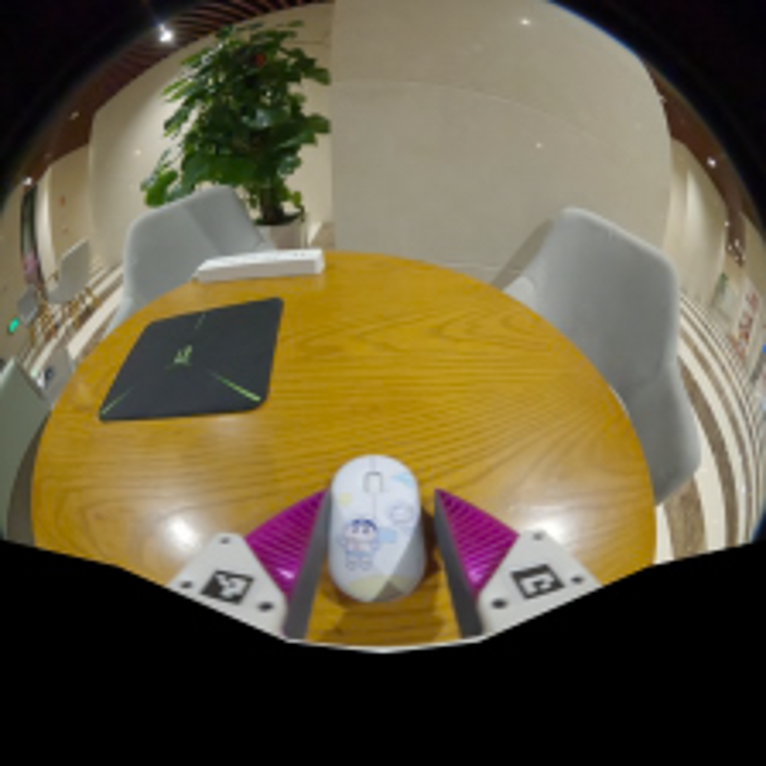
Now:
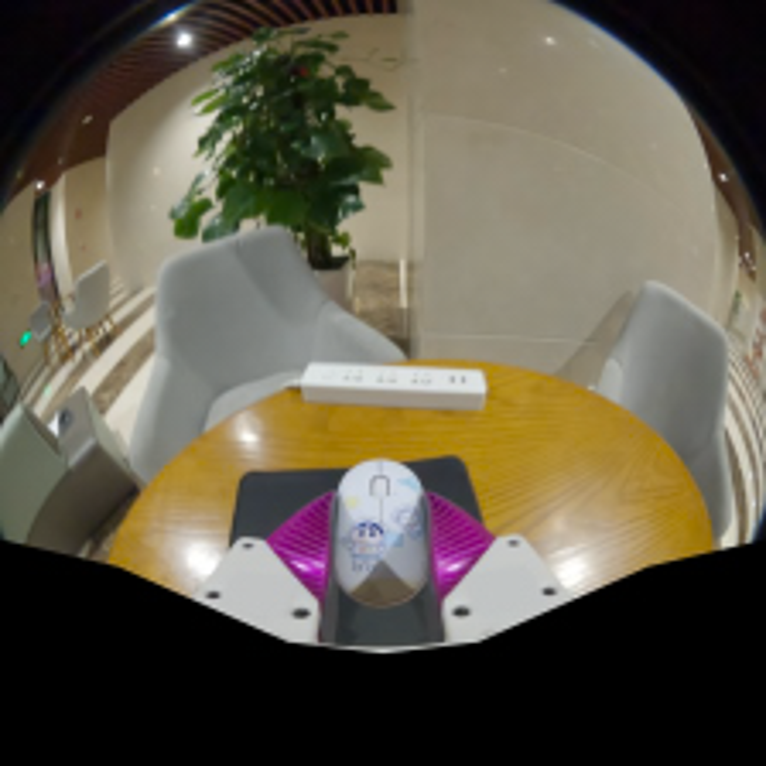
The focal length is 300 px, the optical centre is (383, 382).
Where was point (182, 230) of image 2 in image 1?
[152, 200]
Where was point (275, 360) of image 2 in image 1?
hidden
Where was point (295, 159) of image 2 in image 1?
[245, 130]
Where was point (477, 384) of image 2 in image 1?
[314, 256]
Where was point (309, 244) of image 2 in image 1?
[262, 204]
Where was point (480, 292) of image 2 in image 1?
[385, 221]
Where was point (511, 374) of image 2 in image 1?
[362, 257]
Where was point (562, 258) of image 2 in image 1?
[466, 187]
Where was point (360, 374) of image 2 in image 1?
[236, 260]
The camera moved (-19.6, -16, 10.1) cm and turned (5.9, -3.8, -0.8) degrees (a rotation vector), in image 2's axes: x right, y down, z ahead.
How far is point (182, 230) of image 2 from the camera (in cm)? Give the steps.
Same point in image 1: (152, 200)
Lens distortion: too large to triangulate
Depth by eye ≈ 111.2 cm
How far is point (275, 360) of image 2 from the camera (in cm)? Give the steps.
Same point in image 1: hidden, so can't triangulate
Depth by eye ≈ 92.7 cm
